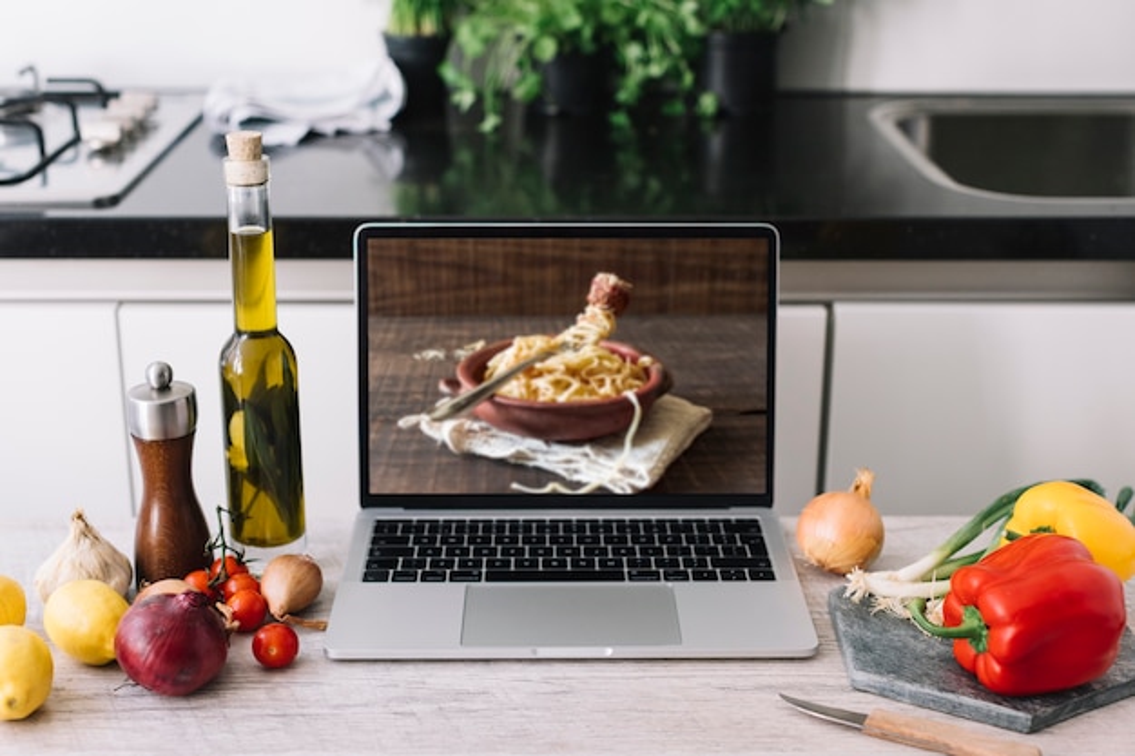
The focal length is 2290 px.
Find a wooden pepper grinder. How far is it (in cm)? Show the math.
Location: (165, 479)
Opposite edges: (160, 363), (171, 577)
Apparent size = sqrt((171 - 160)^2 + (577 - 363)^2) = 214 px
Actual size: about 13.7 cm
Depth = focal length * actual size / apparent size = 2290 * 13.7 / 214 = 146.6 cm
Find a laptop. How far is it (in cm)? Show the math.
Location: (543, 512)
Opposite edges: (448, 225), (673, 657)
Apparent size = sqrt((673 - 448)^2 + (657 - 225)^2) = 487 px
Actual size: about 34.4 cm
Depth = focal length * actual size / apparent size = 2290 * 34.4 / 487 = 161.8 cm
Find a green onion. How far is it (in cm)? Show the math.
Location: (941, 557)
Opposite edges: (854, 600), (1094, 481)
Apparent size = sqrt((1094 - 854)^2 + (600 - 481)^2) = 268 px
Actual size: about 17.2 cm
Depth = focal length * actual size / apparent size = 2290 * 17.2 / 268 = 147.0 cm
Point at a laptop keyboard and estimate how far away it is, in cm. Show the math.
Location: (566, 552)
Opposite edges: (370, 552), (766, 552)
Apparent size = 766 - 370 = 396 px
Actual size: about 26.8 cm
Depth = focal length * actual size / apparent size = 2290 * 26.8 / 396 = 155.0 cm
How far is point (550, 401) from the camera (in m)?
1.62
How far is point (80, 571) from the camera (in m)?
1.46
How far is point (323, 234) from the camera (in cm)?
199.7
